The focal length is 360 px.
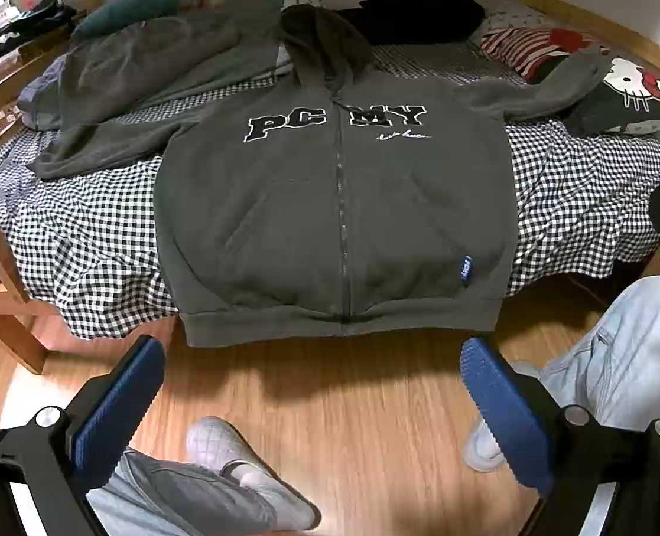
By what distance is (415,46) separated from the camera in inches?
39.66

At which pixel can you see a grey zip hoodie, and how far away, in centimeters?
(337,198), 51.1 centimeters

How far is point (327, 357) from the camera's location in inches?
33.05

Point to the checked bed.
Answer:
(83, 227)

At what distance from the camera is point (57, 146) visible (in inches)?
23.71

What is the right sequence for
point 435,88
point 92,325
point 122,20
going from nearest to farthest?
point 92,325 < point 435,88 < point 122,20

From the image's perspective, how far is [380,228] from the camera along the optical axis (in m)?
0.498

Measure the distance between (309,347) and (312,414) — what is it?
0.171 meters

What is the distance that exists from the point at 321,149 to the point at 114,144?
16.31 inches

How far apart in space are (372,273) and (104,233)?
16.22 inches

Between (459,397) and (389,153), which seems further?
(459,397)

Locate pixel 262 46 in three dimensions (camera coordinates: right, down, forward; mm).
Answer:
(-168, -558, 790)

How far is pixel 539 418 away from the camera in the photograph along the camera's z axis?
0.267ft

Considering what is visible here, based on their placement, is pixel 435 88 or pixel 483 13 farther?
pixel 483 13

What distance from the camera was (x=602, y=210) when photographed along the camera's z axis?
1.634 feet

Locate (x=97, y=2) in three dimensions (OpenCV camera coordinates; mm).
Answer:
(-1054, -1185, 1061)

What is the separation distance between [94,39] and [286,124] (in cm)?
95.9

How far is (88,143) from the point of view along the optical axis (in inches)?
24.50

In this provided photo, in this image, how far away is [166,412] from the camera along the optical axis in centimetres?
74.7
